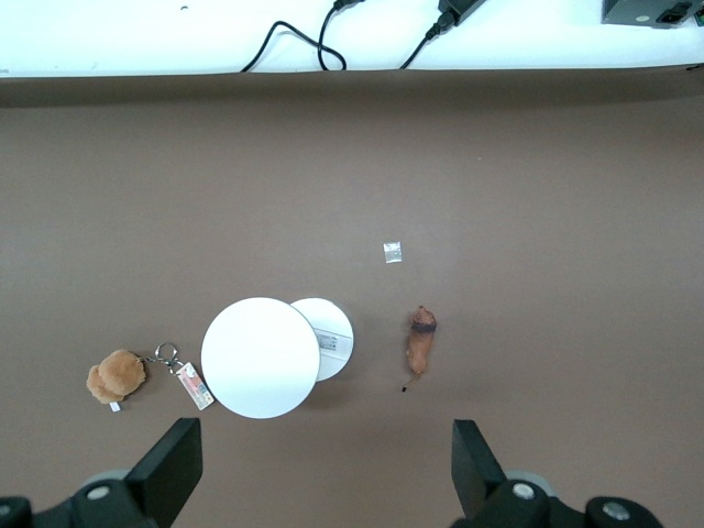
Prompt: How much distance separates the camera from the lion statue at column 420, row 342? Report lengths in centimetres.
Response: I'd say 58.5 centimetres.

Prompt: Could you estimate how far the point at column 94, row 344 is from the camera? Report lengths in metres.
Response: I'd say 0.646 metres.

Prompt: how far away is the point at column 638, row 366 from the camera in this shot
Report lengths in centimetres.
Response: I'd estimate 62.3 centimetres.

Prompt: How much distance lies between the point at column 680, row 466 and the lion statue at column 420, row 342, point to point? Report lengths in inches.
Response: About 16.7 inches.

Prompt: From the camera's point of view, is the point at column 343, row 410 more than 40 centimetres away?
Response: Yes

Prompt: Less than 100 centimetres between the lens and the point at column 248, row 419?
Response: Yes

